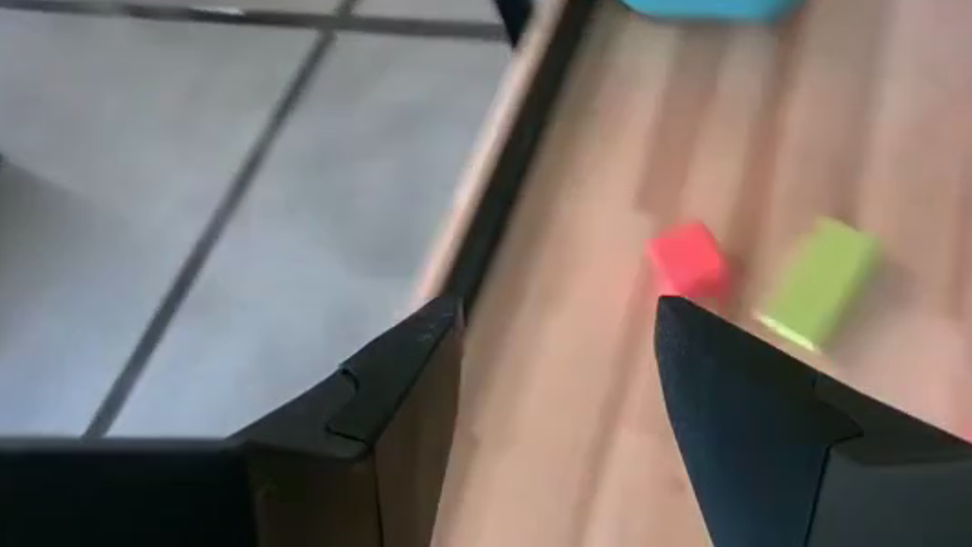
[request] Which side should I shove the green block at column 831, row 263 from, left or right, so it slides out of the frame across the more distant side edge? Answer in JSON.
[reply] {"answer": "right"}
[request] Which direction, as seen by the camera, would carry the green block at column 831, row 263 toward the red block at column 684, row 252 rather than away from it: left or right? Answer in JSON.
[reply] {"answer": "left"}
